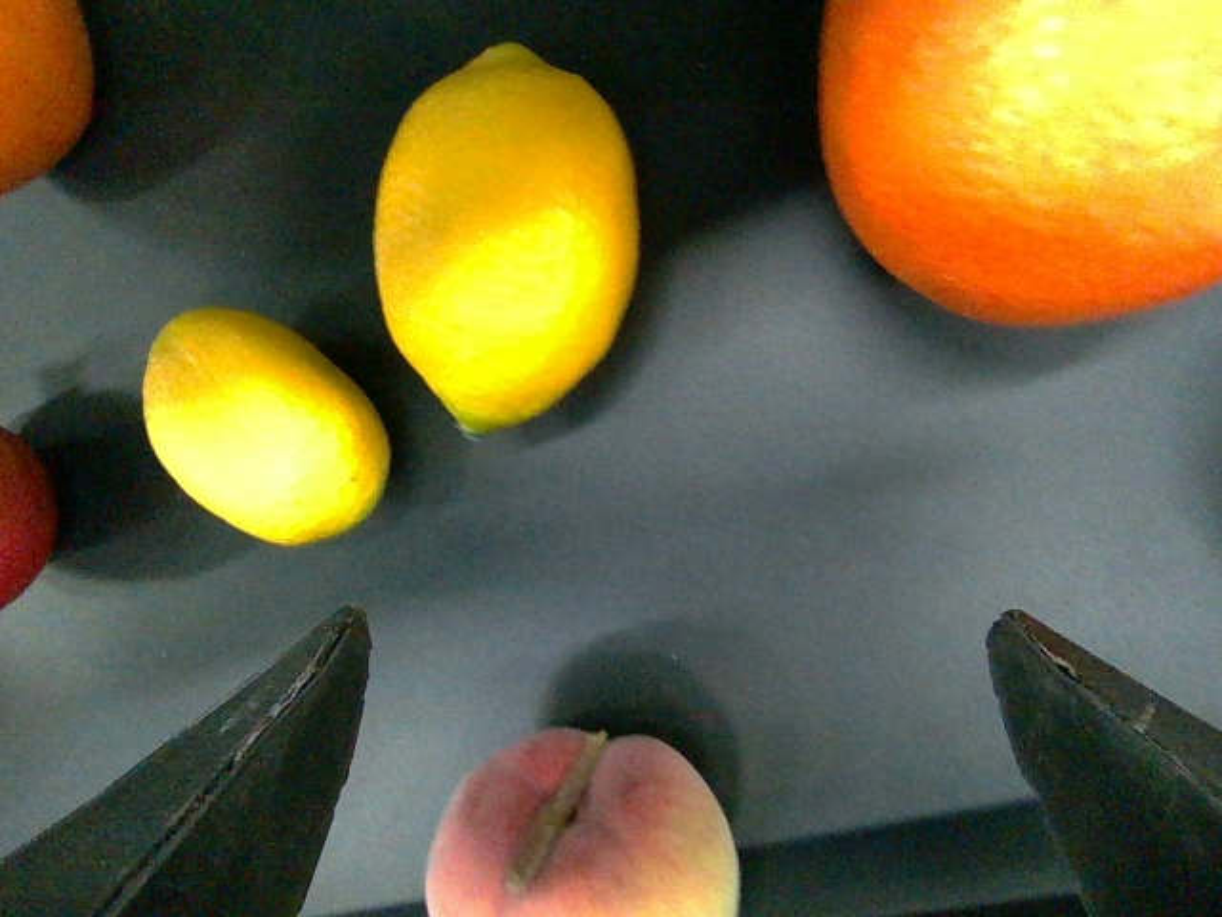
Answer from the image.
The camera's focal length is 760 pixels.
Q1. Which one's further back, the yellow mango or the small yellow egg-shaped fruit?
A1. The small yellow egg-shaped fruit.

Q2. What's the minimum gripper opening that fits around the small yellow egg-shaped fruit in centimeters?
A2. Roughly 5.3 cm.

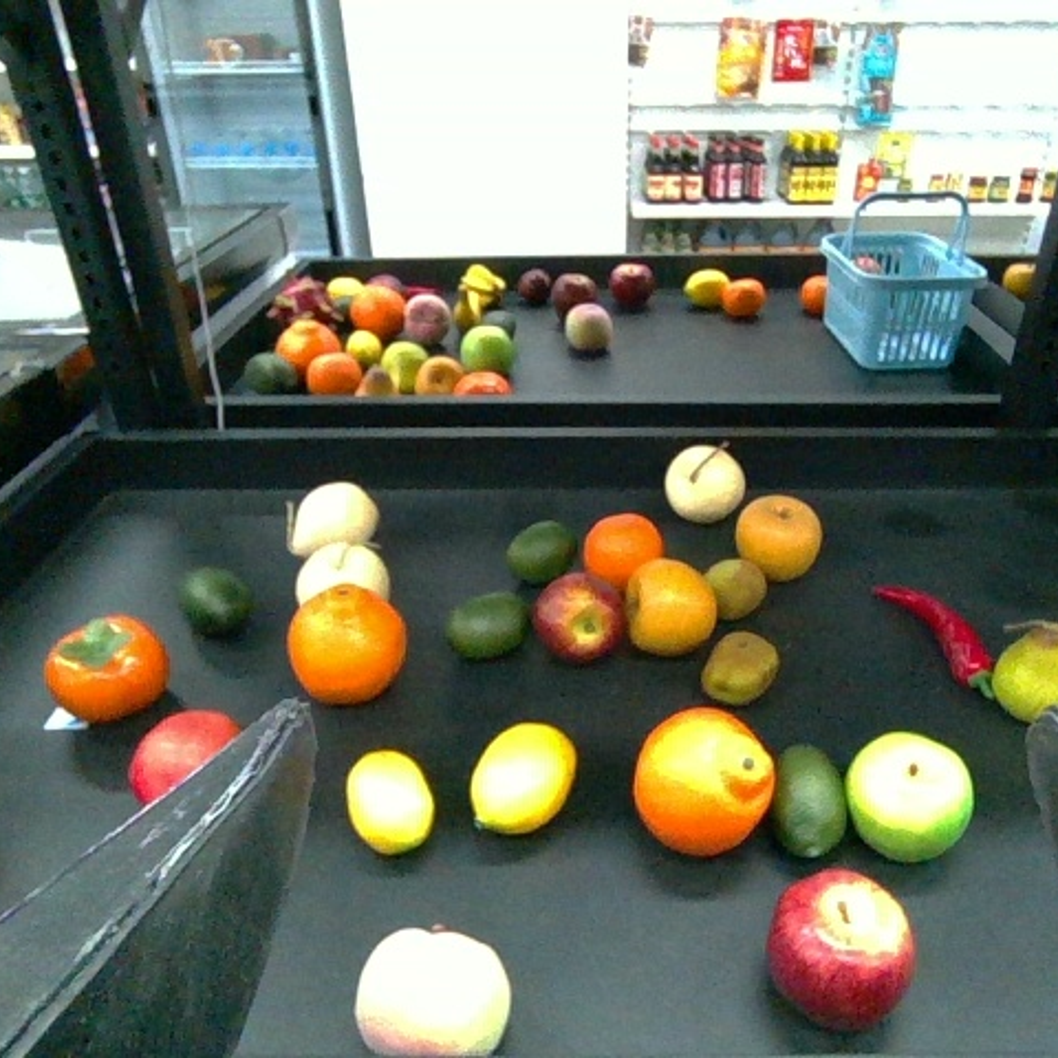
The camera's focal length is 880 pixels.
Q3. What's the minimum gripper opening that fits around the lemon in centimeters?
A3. Roughly 7.4 cm.

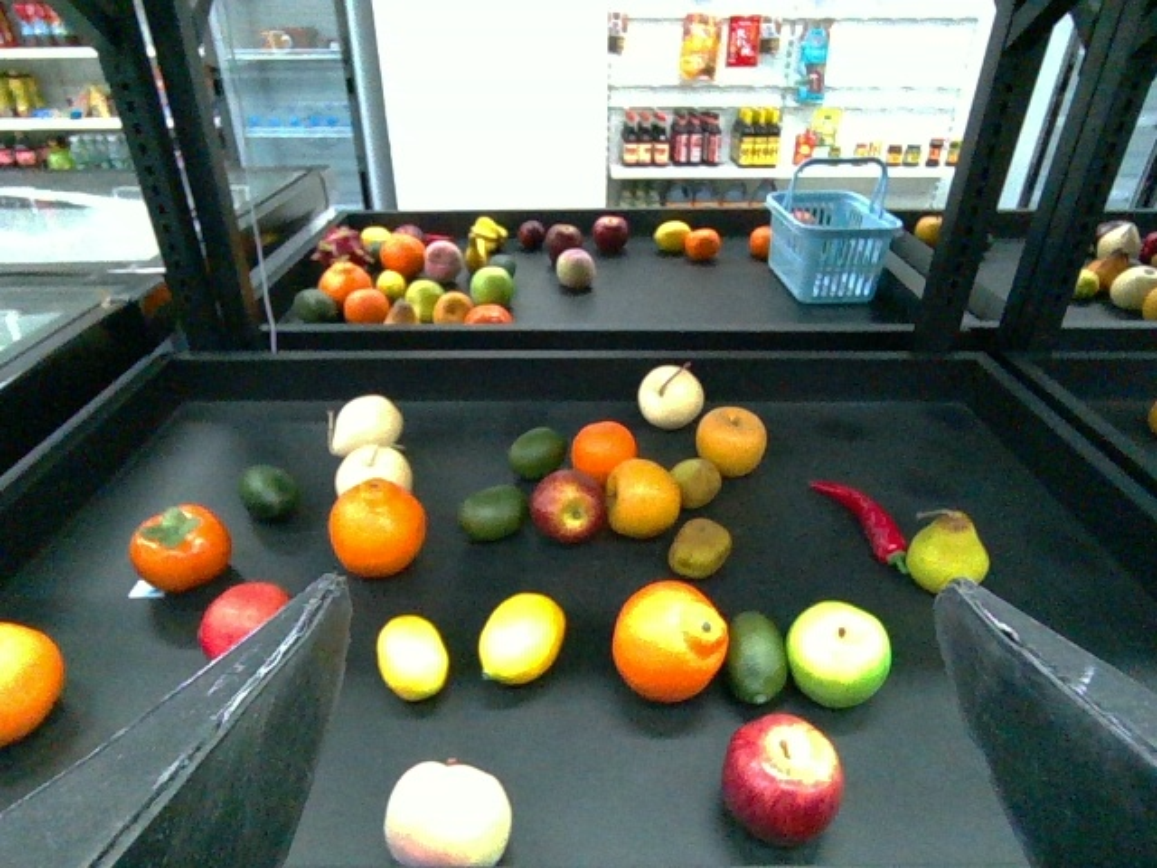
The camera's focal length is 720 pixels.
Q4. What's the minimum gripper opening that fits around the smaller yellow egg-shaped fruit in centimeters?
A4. Roughly 6.0 cm.

